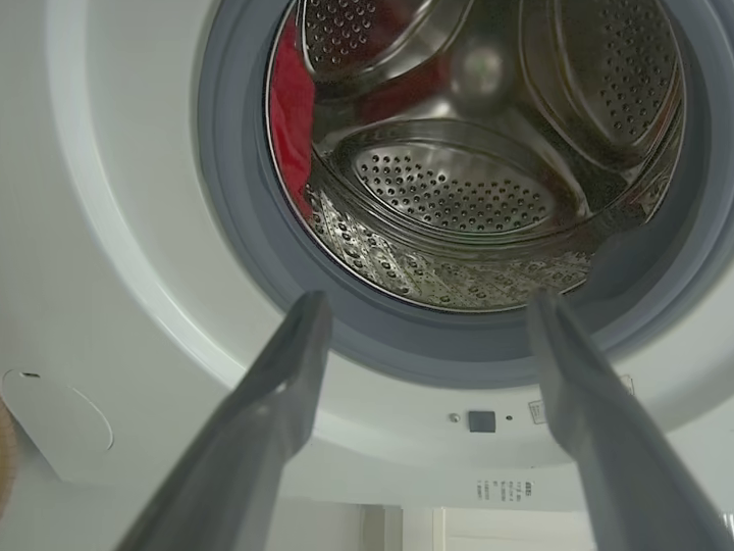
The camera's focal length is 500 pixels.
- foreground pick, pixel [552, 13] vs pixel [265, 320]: pixel [265, 320]
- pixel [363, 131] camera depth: 70.7 cm
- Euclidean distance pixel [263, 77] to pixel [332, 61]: 33.9 cm
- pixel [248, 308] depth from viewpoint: 39.9 cm
